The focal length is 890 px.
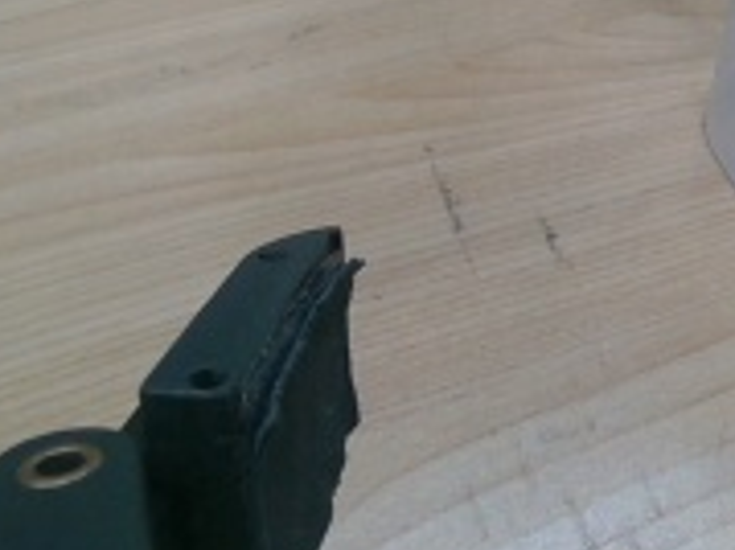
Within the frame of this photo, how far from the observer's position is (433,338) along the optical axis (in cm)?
20.6

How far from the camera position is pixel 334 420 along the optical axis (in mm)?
96

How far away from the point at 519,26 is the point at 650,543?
152mm

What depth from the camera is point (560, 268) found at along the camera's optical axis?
212 millimetres

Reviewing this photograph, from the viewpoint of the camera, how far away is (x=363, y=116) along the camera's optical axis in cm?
24.4

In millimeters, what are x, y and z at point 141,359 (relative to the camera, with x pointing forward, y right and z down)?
(212, -50, 19)

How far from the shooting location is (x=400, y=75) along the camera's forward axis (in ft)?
0.82

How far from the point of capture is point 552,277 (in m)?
0.21

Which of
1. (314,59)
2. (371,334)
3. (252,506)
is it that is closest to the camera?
(252,506)

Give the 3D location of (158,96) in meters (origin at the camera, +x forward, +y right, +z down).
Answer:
(0.255, -0.057, -0.050)

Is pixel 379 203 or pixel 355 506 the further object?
pixel 379 203

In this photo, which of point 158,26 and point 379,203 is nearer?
point 379,203

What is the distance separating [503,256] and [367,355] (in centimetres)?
4.1

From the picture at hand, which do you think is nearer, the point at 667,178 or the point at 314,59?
the point at 667,178

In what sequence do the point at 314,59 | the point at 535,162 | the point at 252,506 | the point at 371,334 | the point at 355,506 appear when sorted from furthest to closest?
1. the point at 314,59
2. the point at 535,162
3. the point at 371,334
4. the point at 355,506
5. the point at 252,506

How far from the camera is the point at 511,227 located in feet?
0.72

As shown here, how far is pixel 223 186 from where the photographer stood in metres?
0.24

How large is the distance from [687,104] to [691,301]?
0.06 metres

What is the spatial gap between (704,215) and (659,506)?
0.08 metres

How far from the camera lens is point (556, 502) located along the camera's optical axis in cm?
18.3

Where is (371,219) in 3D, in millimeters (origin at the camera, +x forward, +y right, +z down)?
(226, 2, -14)

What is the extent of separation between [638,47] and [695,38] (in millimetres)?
17

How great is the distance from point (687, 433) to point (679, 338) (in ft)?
0.08
